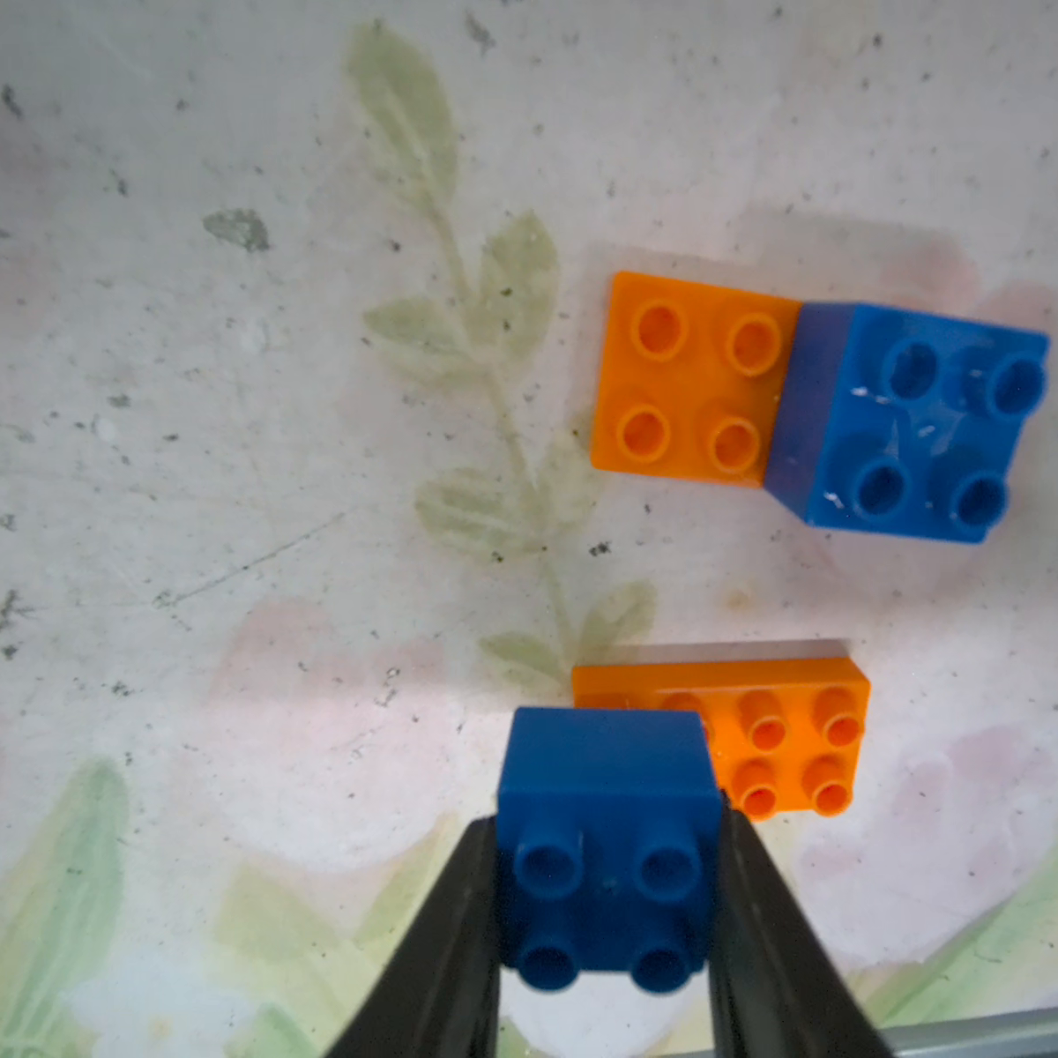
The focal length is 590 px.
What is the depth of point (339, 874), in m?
0.139
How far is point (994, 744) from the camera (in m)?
0.148
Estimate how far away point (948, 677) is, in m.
0.140
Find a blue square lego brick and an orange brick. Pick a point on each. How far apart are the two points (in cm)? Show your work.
Blue square lego brick: at (607, 787), depth ≈ 8.3 cm
Orange brick: at (695, 343), depth ≈ 10.1 cm
Gap in the image plane ≈ 6.5 cm
Depth gap = 10.1 − 8.3 = 1.8 cm
Distance = √(gap in the image plane² + depth gap²) = √(6.5² + 1.8²) = 6.7 cm
